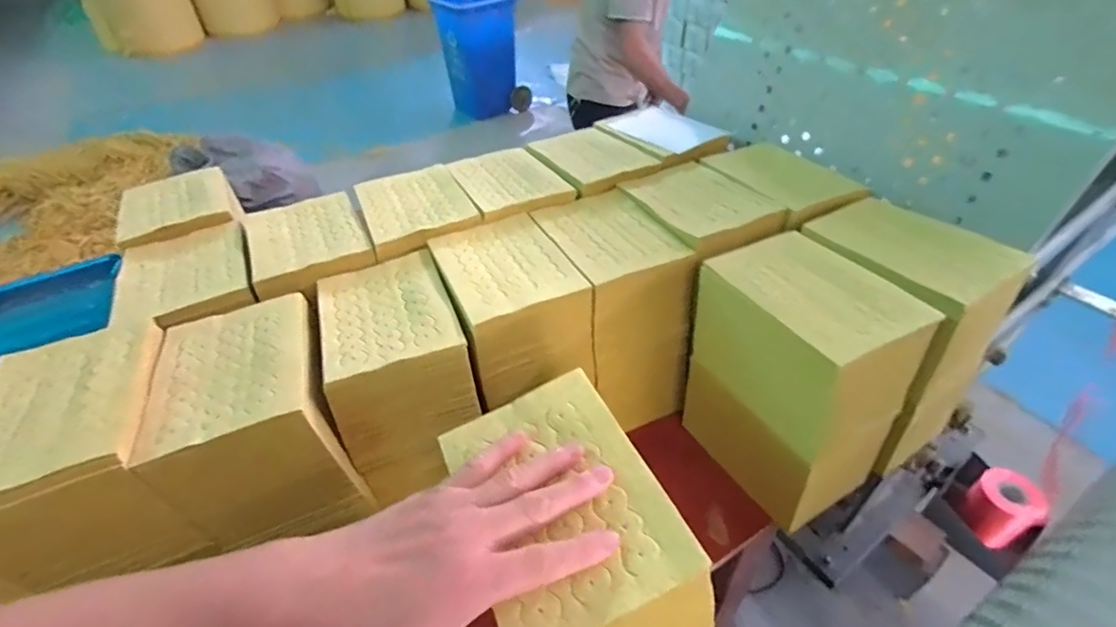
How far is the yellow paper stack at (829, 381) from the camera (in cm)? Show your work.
Edges: (890, 282), (767, 514)
True size ~ 26.2 cm
Apparent size = sqrt((890 - 767)**2 + (514 - 282)**2) = 263 px
Focal length ~ 510 px
Depth = focal length * true size / apparent size = 510 * 26.2 / 263 = 50.8 cm
